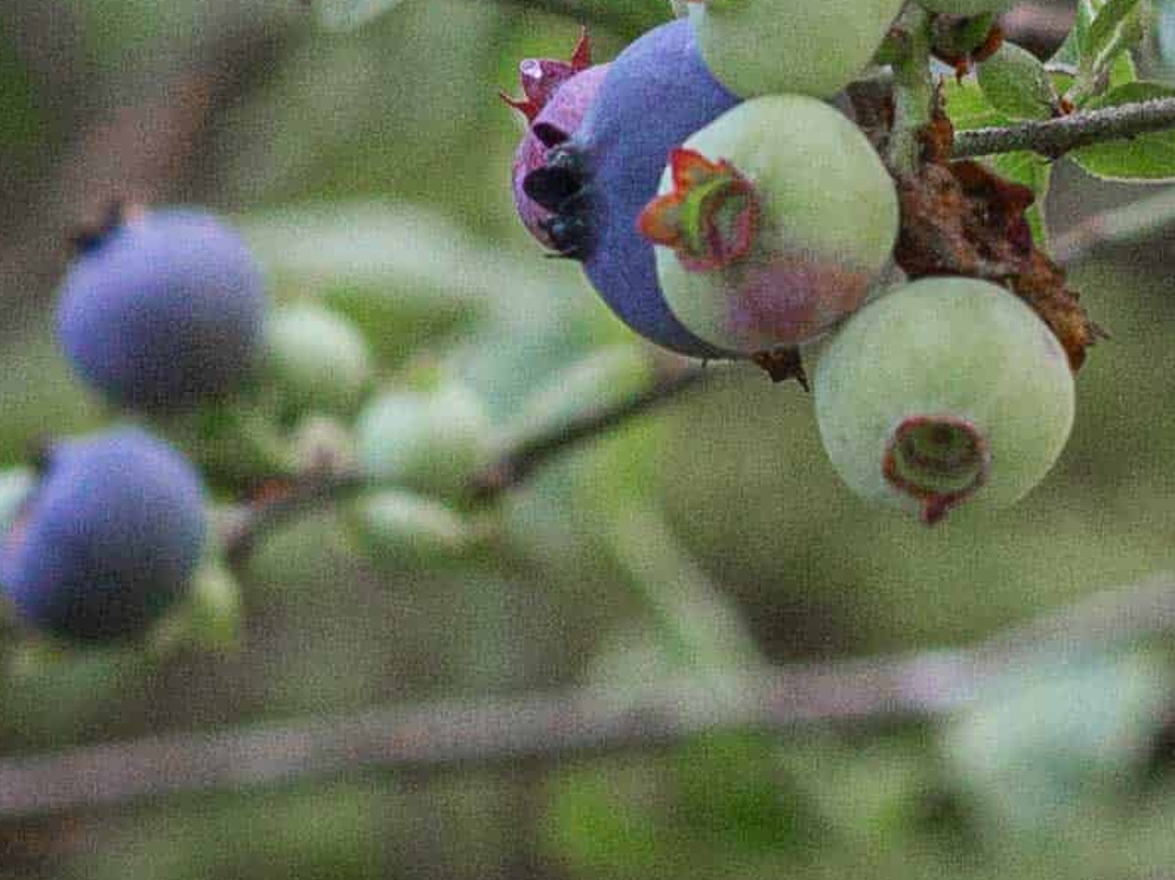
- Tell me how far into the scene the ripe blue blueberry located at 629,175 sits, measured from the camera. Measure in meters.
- 0.142 m
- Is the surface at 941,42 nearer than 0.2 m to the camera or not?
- yes
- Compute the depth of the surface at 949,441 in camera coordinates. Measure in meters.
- 0.136 m
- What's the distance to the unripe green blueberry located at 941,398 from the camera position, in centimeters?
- 13.4 cm
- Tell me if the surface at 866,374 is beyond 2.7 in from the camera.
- yes
